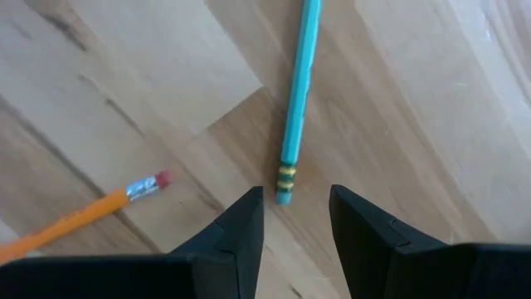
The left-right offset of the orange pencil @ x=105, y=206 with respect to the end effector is 9 centimeters left.
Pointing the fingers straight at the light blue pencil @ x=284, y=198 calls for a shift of 0 centimeters left and 1 centimeter down.
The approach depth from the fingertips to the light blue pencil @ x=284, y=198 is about 2 centimeters.
